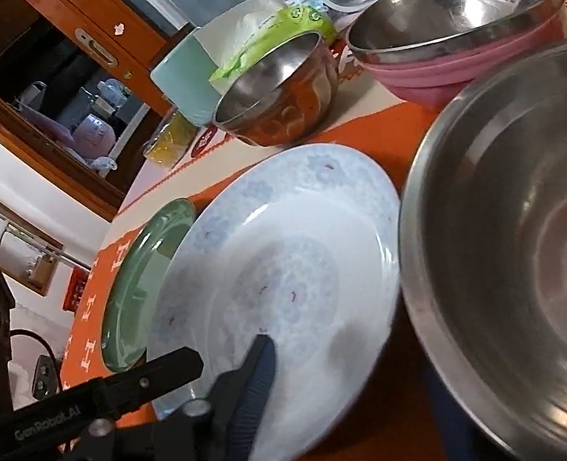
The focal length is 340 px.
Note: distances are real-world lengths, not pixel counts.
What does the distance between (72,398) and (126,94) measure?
1810mm

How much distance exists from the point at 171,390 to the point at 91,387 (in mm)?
54

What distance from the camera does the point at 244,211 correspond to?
0.752ft

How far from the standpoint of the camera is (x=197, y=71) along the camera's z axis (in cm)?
40.2

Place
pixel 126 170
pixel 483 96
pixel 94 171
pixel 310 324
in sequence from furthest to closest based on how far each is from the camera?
pixel 126 170 > pixel 94 171 > pixel 310 324 > pixel 483 96

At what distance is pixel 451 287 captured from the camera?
8.2 cm

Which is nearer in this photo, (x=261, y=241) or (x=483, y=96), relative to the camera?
(x=483, y=96)

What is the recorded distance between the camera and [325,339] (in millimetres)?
144

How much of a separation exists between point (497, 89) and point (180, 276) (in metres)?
0.215

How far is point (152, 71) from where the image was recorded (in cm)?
40.8

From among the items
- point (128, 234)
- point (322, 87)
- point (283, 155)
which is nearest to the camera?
point (283, 155)

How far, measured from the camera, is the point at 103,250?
0.567 metres

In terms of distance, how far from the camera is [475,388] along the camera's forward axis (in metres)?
0.057

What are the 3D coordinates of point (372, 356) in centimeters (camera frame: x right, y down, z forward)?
(2.7, 4.0, 9.9)

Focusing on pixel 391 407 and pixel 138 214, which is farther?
pixel 138 214

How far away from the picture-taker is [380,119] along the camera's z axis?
213 millimetres

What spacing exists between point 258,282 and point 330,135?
0.120 metres

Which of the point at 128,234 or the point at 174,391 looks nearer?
the point at 174,391

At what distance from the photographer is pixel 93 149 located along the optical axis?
1.317m

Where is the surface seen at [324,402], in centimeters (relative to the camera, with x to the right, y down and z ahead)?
(1.4, 6.9, 12.4)

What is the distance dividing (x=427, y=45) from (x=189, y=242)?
19.2 cm

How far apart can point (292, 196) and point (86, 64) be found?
2283mm

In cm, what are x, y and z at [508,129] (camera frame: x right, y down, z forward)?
(7.8, -3.8, 9.8)
